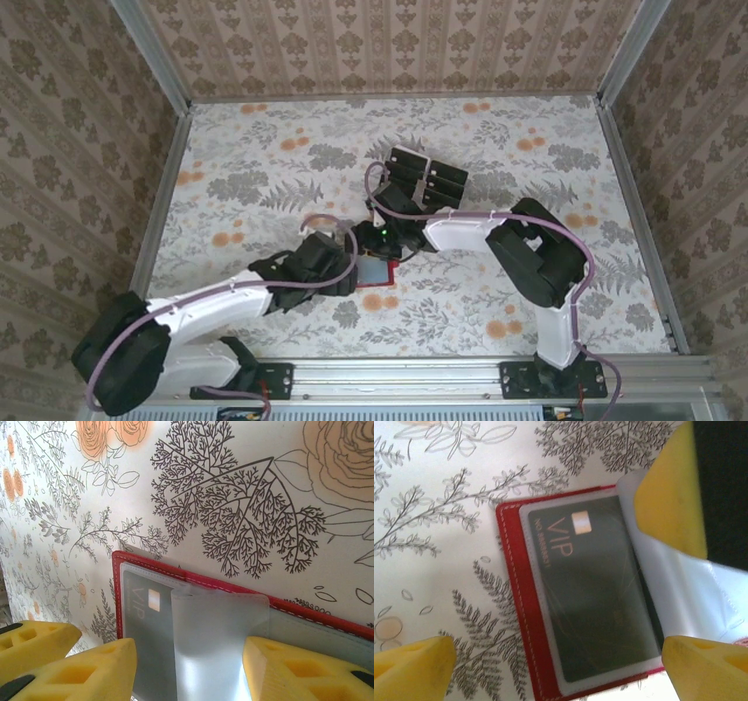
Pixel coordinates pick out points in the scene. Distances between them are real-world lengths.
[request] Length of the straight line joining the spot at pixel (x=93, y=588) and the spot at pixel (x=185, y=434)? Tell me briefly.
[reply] ~0.138m
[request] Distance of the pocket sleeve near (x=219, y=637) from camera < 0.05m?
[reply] nope
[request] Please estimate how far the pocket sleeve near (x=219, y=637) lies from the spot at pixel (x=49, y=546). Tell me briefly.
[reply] Around 0.213m.
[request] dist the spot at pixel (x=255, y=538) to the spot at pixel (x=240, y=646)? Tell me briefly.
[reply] Around 0.044m.
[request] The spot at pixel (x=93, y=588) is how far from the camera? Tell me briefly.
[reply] Roughly 0.184m from the viewpoint.
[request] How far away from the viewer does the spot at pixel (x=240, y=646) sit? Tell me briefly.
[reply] About 0.092m from the camera.
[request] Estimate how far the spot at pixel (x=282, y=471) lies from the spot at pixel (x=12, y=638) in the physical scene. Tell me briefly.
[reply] Around 0.184m.
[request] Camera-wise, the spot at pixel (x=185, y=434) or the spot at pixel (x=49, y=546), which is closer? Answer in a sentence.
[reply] The spot at pixel (x=185, y=434) is the nearer one.
